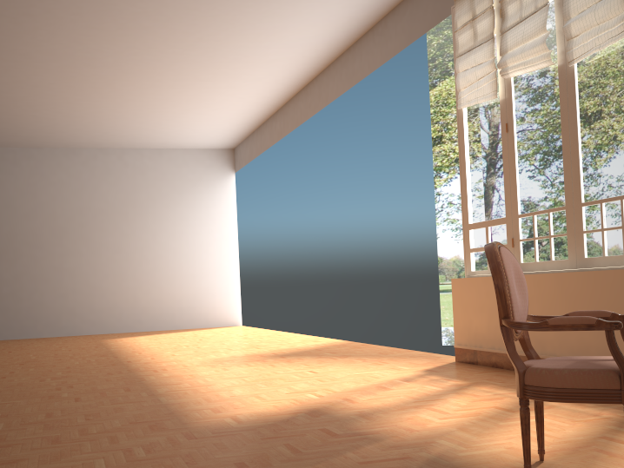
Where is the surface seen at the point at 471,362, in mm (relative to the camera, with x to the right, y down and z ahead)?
(1474, 1192, 7135)

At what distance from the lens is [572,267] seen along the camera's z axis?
19.6ft

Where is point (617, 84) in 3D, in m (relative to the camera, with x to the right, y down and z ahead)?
(2.12, -1.04, 5.51)

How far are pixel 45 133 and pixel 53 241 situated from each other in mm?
2484

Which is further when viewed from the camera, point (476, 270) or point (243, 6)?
point (243, 6)

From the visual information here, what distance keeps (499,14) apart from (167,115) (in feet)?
27.0

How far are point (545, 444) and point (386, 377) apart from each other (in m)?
2.89

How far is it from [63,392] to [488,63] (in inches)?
183

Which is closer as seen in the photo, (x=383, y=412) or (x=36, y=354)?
(x=383, y=412)

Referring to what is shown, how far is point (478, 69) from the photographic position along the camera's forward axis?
23.4 ft

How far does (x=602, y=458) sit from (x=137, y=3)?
7117 millimetres

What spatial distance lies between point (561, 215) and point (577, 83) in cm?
100

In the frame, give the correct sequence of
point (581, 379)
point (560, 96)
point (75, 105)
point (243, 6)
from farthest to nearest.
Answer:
point (75, 105) → point (243, 6) → point (560, 96) → point (581, 379)

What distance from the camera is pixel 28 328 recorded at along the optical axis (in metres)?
15.8

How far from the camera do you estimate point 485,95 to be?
7.04 m

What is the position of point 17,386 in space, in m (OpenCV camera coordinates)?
(-2.68, 1.39, 6.88)

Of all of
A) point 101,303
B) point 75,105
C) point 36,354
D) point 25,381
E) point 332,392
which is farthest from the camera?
point 101,303

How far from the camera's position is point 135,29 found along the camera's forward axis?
9.41 meters

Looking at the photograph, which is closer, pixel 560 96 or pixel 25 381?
pixel 560 96

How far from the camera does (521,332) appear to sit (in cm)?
323

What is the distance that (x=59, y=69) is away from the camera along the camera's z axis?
35.5 feet

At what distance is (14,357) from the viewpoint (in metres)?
10.6

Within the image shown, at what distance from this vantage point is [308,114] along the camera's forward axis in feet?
40.5
